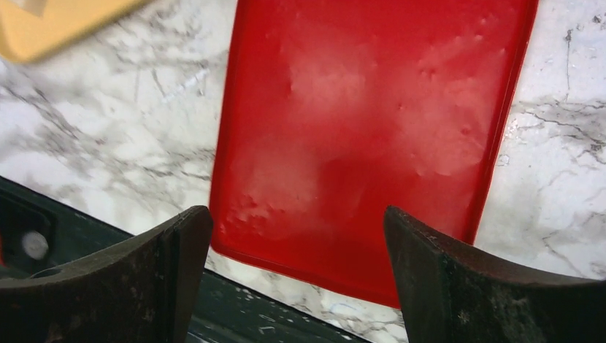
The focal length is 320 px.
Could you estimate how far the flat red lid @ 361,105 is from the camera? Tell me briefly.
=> Measured from the camera, the flat red lid @ 361,105 is 9.2 in away.
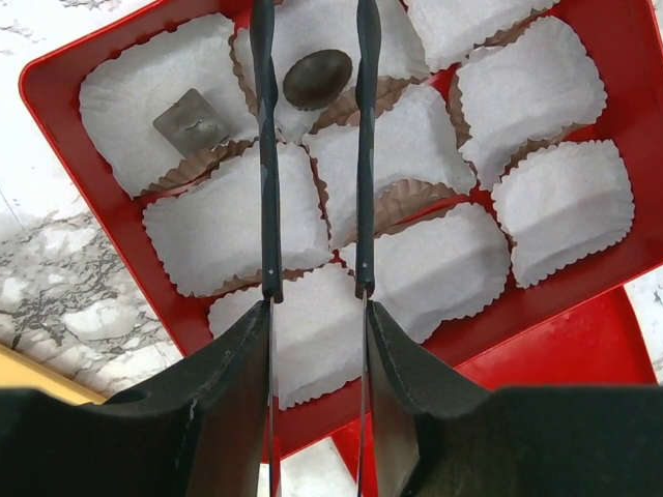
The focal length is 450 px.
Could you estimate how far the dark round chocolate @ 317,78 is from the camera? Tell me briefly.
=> Measured from the camera, the dark round chocolate @ 317,78 is 8.7 in away.
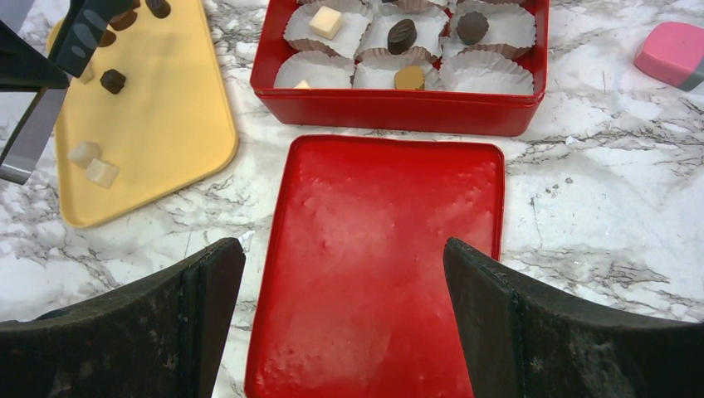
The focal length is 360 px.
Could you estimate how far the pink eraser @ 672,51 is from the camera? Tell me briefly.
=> Measured from the camera, the pink eraser @ 672,51 is 11.5 in away.
